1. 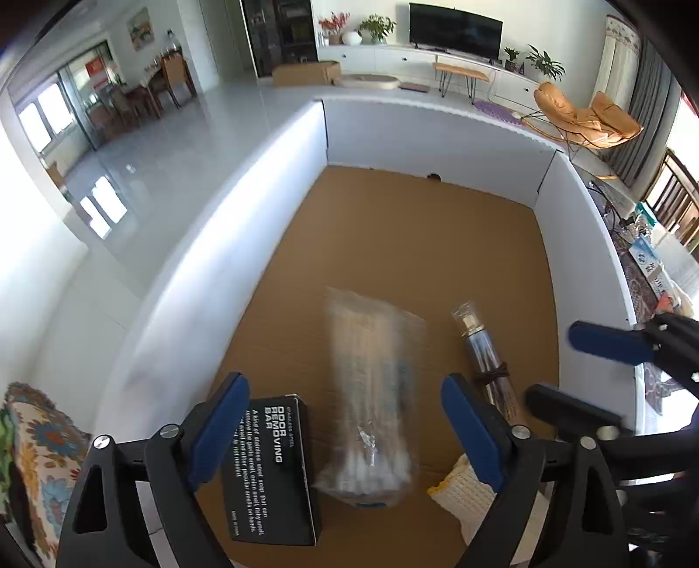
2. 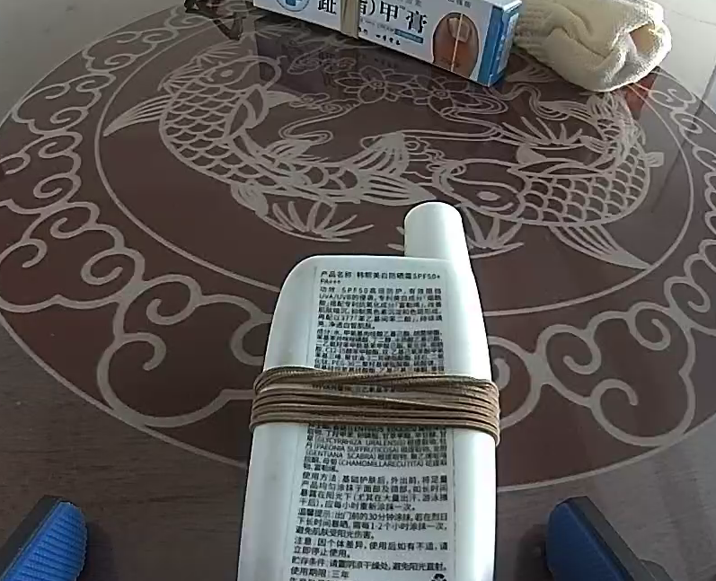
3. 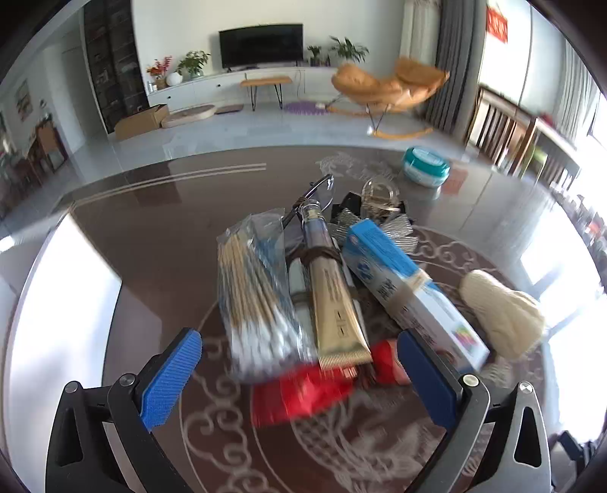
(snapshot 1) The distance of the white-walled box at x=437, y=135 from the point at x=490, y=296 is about 18 cm.
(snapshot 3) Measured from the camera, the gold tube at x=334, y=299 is 15 cm away.
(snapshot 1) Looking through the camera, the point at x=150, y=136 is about 202 cm away.
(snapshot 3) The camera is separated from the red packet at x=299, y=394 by 12 cm.
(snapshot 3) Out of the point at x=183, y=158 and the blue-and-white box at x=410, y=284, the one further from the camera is the point at x=183, y=158.
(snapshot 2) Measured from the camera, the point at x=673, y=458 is 12 cm away.
